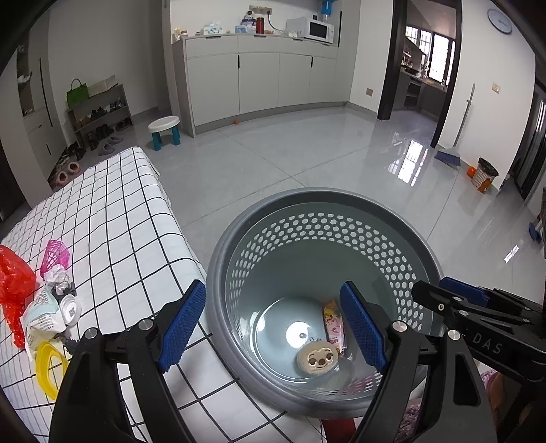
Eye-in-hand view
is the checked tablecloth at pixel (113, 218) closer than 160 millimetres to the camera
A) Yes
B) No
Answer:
B
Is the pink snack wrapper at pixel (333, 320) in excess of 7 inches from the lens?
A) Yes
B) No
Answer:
A
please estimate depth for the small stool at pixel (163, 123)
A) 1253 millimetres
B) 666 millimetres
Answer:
A
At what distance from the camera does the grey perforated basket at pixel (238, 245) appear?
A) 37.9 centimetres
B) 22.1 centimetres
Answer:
B
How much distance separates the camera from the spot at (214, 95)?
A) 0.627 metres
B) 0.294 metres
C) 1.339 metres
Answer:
C
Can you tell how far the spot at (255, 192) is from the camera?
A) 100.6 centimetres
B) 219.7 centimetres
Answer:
A
